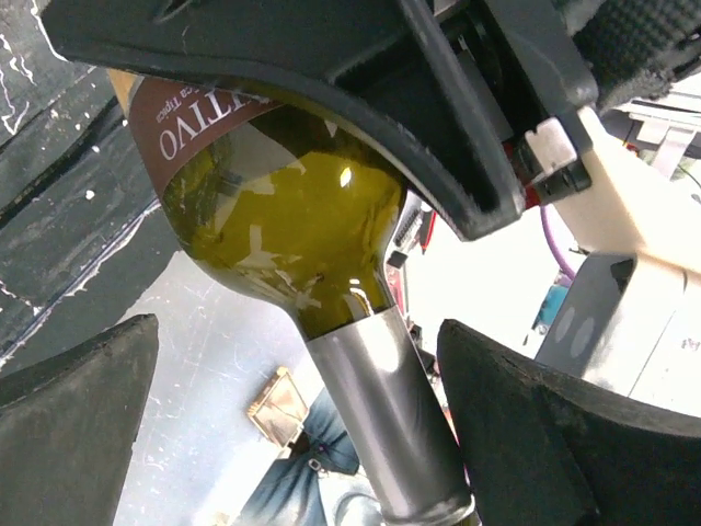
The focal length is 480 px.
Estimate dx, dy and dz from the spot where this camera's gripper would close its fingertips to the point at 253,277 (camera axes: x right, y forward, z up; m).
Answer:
(-0.008, -0.025, 0.015)

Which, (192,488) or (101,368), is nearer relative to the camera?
(101,368)

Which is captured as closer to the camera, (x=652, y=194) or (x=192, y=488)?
(x=652, y=194)

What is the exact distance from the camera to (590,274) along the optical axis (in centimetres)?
12.0

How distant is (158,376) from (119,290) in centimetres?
11.3

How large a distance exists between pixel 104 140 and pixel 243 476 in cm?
53.0

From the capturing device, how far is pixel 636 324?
0.10m

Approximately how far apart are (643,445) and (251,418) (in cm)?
59.1

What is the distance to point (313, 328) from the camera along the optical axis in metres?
0.13

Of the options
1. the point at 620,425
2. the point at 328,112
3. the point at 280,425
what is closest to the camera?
the point at 620,425

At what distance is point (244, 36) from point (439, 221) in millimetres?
889

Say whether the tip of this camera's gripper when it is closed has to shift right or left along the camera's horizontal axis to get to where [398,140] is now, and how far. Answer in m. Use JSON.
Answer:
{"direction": "right", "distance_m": 0.026}

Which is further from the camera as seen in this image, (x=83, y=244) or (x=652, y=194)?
(x=83, y=244)

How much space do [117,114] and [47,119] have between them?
4.6cm

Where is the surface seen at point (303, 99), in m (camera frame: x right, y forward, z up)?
(-0.009, 0.089, 0.031)

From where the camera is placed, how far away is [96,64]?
111mm

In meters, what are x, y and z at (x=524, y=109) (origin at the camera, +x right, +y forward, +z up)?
(0.035, 0.100, 0.031)

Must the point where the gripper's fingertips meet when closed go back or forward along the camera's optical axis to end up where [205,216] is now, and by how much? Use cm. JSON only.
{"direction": "back", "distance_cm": 3.0}

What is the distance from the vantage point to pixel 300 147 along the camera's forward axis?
11.0cm

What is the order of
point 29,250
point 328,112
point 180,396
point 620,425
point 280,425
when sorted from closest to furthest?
point 620,425 < point 328,112 < point 29,250 < point 180,396 < point 280,425

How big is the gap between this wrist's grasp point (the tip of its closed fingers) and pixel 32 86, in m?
0.21

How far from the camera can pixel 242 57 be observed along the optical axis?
0.10 metres

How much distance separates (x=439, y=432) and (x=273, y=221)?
2.76 inches

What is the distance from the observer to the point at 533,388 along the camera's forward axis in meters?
0.09

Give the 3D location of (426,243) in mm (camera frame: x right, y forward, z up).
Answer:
(143, 932, 37)

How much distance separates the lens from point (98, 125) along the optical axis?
28.8 cm

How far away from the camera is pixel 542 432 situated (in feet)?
0.28
